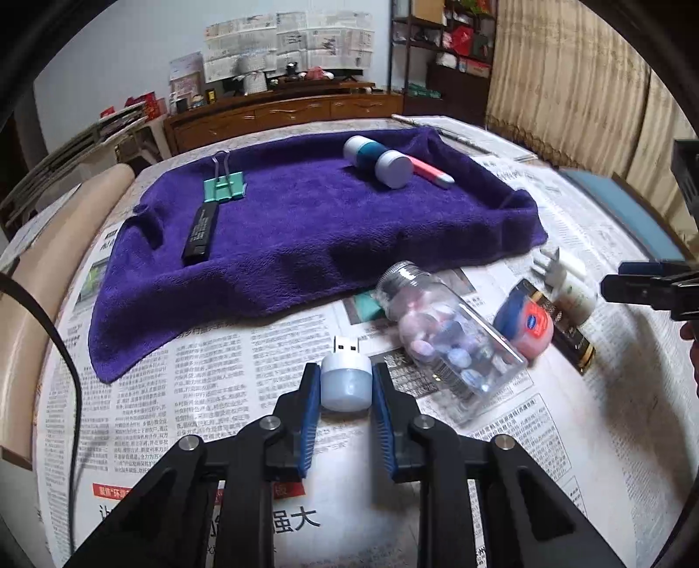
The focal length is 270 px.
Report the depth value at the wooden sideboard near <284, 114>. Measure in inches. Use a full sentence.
The wooden sideboard near <284, 114> sits 61in from the camera.
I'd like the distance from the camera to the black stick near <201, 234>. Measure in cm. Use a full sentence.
The black stick near <201, 234> has a depth from the camera of 18cm.
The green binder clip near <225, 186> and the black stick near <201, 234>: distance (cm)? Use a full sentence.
Measured in 3D, the distance from the green binder clip near <225, 186> to the black stick near <201, 234> is 8cm.
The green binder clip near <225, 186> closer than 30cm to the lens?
Yes
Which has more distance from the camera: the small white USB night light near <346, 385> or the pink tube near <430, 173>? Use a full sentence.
Between the pink tube near <430, 173> and the small white USB night light near <346, 385>, the greater distance from the camera belongs to the pink tube.
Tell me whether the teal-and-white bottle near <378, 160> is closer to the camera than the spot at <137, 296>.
No
